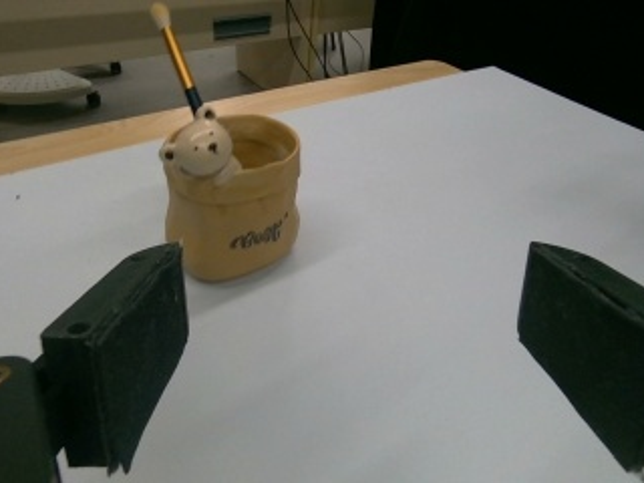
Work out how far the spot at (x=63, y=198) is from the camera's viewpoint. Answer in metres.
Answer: The camera is 0.318 metres from the spot at (x=63, y=198).
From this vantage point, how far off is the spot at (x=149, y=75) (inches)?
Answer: About 77.8 inches from the camera.
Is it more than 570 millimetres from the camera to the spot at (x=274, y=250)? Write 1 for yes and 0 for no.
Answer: 0
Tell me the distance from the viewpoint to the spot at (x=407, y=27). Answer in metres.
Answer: I'd say 1.414 metres.
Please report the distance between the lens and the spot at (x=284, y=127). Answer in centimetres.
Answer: Roughly 26.6 centimetres from the viewpoint.
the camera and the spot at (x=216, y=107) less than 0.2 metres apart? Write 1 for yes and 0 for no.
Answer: 0
